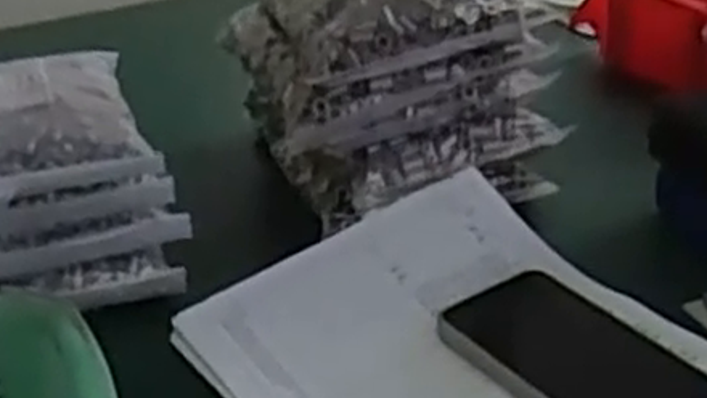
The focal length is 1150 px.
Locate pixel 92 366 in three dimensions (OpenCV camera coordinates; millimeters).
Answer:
(-116, 74, 512)

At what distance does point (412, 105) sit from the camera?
68.2 centimetres

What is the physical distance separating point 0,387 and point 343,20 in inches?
10.99

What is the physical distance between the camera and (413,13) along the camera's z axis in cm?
67.1

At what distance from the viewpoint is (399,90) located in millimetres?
676

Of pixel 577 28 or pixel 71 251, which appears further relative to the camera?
pixel 577 28

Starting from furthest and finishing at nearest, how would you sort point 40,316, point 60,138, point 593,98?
point 593,98 > point 60,138 > point 40,316

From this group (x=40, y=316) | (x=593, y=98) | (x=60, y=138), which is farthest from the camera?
(x=593, y=98)

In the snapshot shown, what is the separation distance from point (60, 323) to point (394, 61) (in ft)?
0.794

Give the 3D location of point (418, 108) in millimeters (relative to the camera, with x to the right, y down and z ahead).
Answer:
(39, -54, 686)

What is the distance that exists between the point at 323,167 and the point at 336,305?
0.155 metres

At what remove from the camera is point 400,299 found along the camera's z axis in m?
0.621

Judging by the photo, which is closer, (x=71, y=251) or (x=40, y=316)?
(x=40, y=316)

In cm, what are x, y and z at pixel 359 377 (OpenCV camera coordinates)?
(0.3, 9.0, 57.9)

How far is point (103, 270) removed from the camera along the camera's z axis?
67.2cm

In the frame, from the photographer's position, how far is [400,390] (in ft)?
1.872

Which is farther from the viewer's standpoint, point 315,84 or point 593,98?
point 593,98

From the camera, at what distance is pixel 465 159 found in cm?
70.2

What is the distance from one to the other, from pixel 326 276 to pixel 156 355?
0.332ft

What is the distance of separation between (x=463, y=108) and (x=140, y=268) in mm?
216

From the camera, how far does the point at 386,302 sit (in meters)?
0.619

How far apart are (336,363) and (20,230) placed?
198 millimetres

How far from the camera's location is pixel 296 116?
0.689 meters
